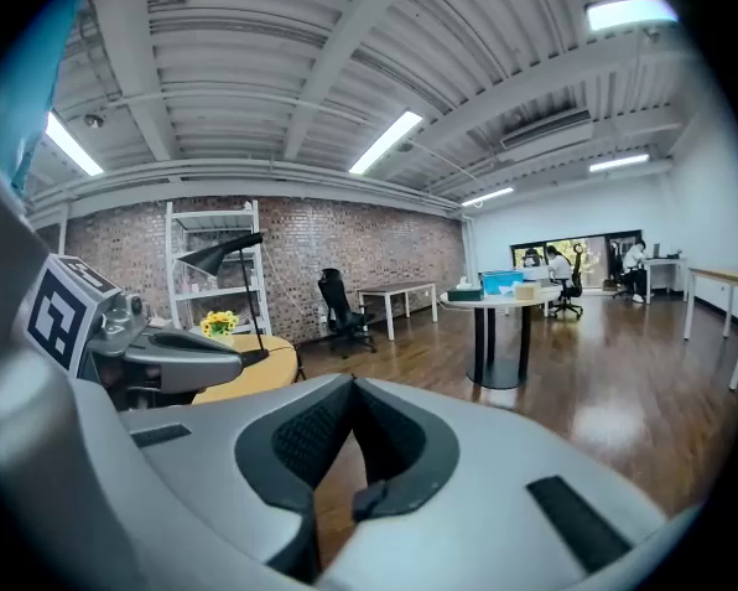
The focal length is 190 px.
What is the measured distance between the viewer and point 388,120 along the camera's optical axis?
1.922 m

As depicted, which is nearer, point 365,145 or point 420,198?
point 365,145

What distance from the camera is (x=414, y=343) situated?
2639 mm

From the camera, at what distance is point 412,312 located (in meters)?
4.395

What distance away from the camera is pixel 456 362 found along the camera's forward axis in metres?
1.948

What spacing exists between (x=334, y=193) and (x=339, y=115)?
142.0 cm

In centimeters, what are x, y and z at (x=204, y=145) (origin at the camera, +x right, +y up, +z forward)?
(-219.2, 200.9, 149.6)

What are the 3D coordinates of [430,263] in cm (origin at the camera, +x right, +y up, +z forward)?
(161.4, 83.0, 475.8)

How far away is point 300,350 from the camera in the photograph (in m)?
2.734

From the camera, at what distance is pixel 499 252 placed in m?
4.993

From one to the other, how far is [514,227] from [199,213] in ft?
22.314

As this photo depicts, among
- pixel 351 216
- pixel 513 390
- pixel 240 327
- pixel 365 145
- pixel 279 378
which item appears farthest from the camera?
pixel 351 216

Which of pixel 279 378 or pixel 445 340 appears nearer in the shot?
pixel 279 378

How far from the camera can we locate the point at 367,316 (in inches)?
100.66

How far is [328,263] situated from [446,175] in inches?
132.46

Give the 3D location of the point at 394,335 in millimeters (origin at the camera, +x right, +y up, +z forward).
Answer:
(426, -663, 3099)

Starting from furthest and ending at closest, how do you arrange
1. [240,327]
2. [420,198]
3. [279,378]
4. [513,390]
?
[420,198], [240,327], [513,390], [279,378]

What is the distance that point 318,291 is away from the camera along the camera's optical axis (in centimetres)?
300.9

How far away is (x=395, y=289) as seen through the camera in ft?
9.960

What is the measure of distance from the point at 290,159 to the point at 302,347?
9.295 ft

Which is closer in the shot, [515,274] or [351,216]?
[515,274]

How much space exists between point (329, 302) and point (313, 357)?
796mm

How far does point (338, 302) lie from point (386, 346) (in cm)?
96.5
